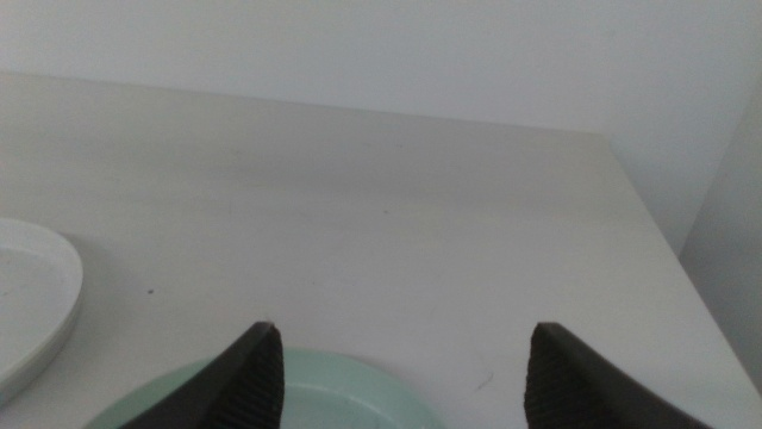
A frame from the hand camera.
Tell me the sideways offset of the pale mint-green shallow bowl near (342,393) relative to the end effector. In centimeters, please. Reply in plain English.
To line the gripper up with the pale mint-green shallow bowl near (342,393), it needs to move 2.7 cm left.
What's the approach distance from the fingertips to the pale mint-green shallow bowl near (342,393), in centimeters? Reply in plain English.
The approach depth from the fingertips to the pale mint-green shallow bowl near (342,393) is about 13.0 cm.
